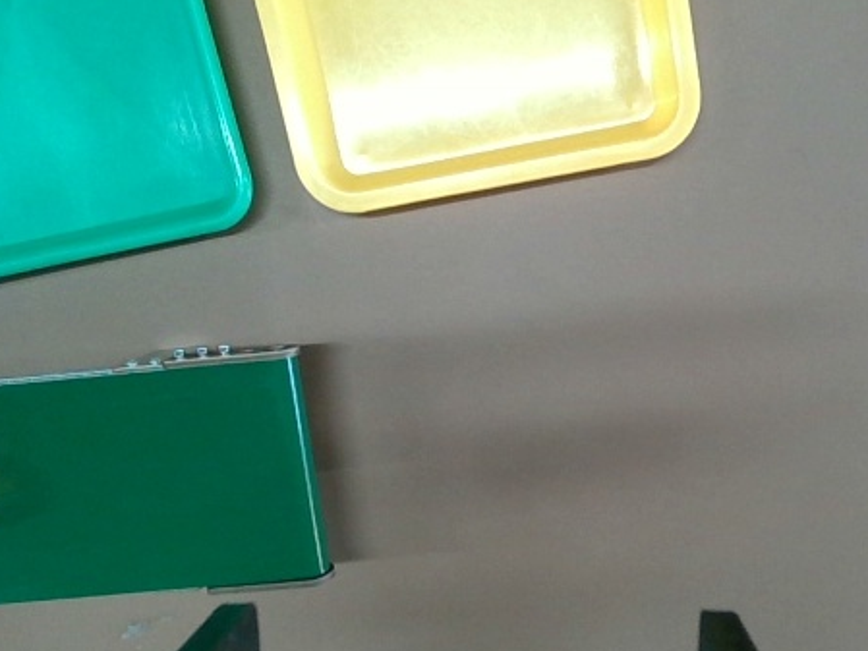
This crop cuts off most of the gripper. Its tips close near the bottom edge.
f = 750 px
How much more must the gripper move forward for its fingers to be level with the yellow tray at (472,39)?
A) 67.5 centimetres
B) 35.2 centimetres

B

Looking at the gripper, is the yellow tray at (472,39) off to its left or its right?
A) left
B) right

A

